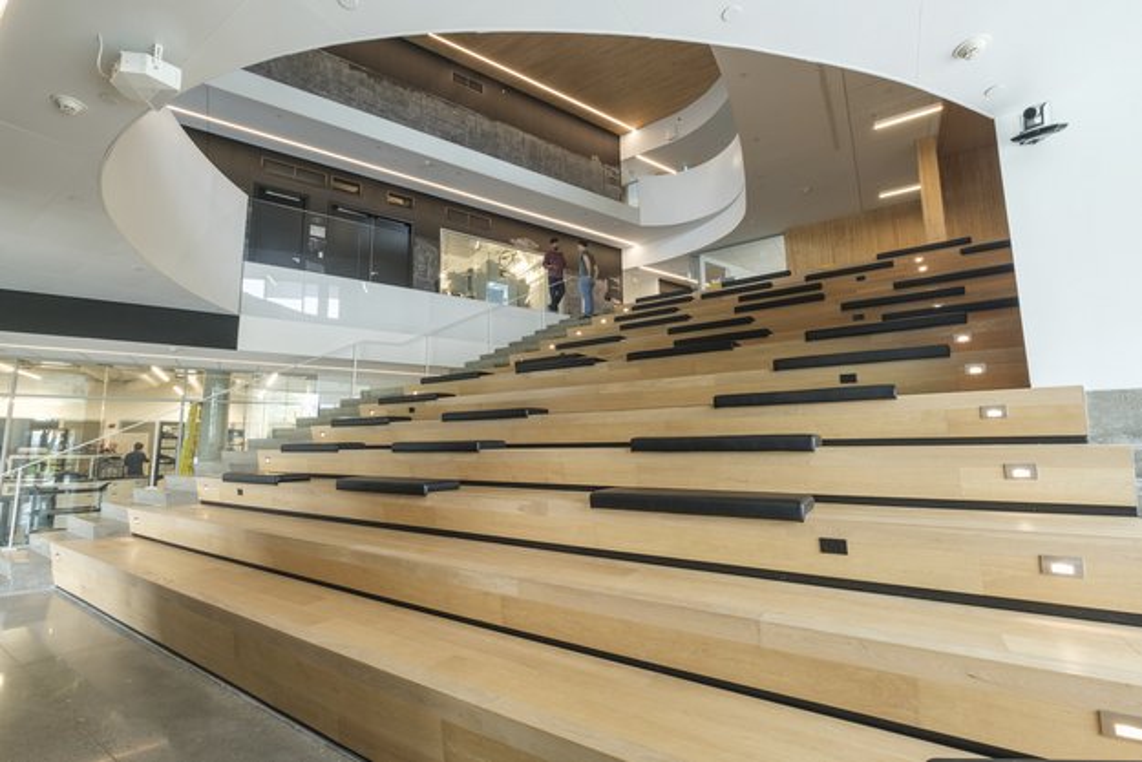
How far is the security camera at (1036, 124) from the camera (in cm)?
236.1
